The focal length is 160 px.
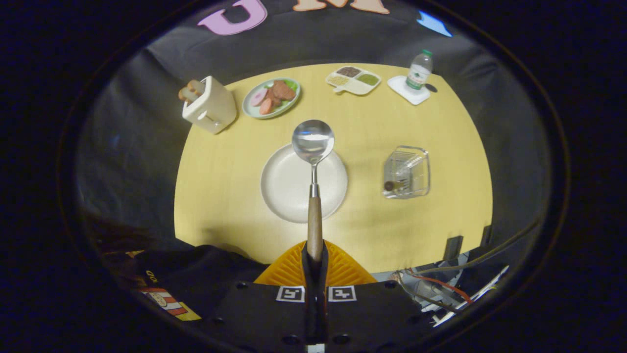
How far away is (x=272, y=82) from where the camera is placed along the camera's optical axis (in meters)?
0.460

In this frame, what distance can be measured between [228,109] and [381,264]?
67.4 centimetres

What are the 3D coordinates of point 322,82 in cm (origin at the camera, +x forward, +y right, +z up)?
(45.4, 1.7, 40.2)

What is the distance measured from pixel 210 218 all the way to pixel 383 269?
501 mm

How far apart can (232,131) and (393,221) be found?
56.2 cm

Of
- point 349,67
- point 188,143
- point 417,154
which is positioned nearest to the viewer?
point 417,154

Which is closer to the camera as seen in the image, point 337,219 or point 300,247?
point 300,247

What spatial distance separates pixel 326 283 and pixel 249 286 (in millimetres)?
44

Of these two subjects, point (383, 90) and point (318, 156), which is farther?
point (383, 90)

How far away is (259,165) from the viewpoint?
1.349ft

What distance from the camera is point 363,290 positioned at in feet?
0.197

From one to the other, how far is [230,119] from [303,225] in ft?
1.486

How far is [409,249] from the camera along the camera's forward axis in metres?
0.301

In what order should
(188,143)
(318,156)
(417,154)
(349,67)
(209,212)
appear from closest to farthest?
(318,156)
(417,154)
(209,212)
(349,67)
(188,143)

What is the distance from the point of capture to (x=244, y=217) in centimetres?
38.3

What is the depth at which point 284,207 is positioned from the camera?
36.6 cm

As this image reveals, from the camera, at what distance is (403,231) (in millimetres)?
315

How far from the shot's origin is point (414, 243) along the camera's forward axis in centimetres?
30.2

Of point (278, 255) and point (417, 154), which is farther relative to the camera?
point (278, 255)

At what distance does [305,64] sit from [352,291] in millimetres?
812

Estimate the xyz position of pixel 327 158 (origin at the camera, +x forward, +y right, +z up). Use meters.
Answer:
(0.374, 0.024, 0.066)

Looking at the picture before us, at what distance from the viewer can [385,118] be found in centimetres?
38.4

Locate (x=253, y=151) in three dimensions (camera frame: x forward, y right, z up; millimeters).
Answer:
(425, -183, 102)
